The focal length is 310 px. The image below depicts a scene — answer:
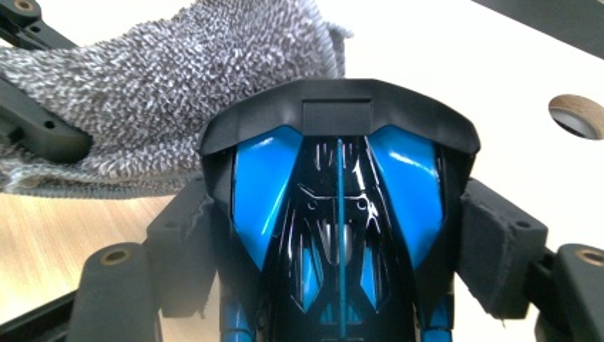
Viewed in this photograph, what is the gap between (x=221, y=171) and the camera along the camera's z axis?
0.255 feet

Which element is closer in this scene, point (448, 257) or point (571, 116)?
point (448, 257)

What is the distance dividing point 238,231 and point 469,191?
0.06 metres

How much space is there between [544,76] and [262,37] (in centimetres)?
29.3

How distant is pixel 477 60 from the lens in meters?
0.29

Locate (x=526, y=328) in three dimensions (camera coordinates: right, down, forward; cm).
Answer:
(12.7, 8.9, 17.4)

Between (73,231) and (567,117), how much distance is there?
40.0cm

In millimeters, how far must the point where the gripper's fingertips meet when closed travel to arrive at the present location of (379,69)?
209

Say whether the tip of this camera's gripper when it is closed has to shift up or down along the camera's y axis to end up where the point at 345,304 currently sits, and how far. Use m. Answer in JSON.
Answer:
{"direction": "down", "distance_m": 0.026}

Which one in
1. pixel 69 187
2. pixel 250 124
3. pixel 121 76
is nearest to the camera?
pixel 250 124

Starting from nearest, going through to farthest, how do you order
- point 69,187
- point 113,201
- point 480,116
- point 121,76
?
point 121,76, point 69,187, point 113,201, point 480,116

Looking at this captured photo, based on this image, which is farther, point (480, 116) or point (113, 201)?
point (480, 116)

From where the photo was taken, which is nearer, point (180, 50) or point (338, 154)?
point (338, 154)

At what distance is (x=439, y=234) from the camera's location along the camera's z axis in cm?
7.4

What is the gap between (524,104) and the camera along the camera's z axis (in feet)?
0.85

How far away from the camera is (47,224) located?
0.21 metres

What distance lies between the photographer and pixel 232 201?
7.7 cm

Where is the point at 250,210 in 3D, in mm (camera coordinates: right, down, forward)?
(-13, 10, 76)

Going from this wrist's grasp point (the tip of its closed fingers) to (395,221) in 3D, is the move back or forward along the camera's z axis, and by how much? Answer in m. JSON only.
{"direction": "back", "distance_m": 0.038}

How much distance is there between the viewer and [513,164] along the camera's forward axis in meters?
0.23

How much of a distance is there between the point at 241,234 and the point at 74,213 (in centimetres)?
20.1

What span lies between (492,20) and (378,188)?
34.5 cm

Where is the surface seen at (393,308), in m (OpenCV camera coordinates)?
(0.023, 0.034, 0.076)

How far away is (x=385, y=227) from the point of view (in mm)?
76

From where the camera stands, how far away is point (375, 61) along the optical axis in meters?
0.29

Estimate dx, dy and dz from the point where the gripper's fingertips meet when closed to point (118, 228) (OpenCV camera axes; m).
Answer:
(-0.133, 0.033, 0.096)

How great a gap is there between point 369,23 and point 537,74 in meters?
0.16
